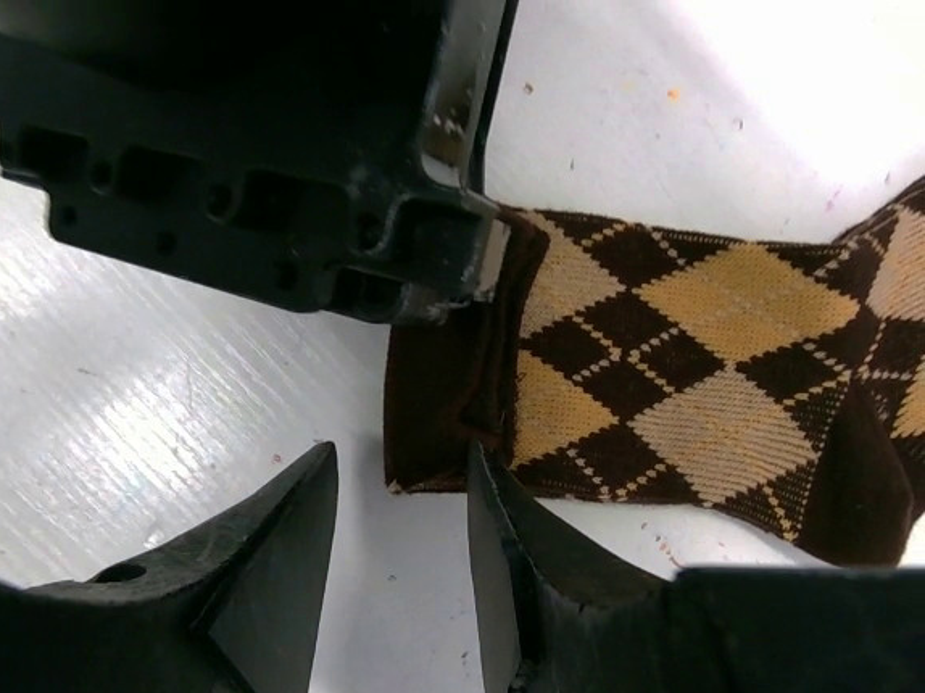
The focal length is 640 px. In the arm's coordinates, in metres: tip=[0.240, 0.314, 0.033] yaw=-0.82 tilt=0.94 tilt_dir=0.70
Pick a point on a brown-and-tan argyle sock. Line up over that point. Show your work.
Brown-and-tan argyle sock: pixel (643, 363)
Spot straight below the gripper: (397, 457)
Offset right in the picture ~ 0.068 m
Offset up in the picture ~ 0.026 m
Picture right, in the arm's axes = (cos(yaw), sin(yaw)) = (cos(-0.82), sin(-0.82)) = (0.682, -0.731)
Picture up, in the arm's axes = (-sin(yaw), cos(yaw)) = (0.731, 0.682)
Move = offset right * picture right + offset up * picture up = 0.068 * (0.682, -0.731) + 0.026 * (0.731, 0.682) = (0.065, -0.032) m
New position = tip + move = (0.240, 0.314) + (0.065, -0.032) = (0.305, 0.282) m
Distance to move = sqrt(0.065**2 + (-0.032)**2) = 0.072 m
Already lined up (within 0.02 m)? 0.072 >= 0.02, so no
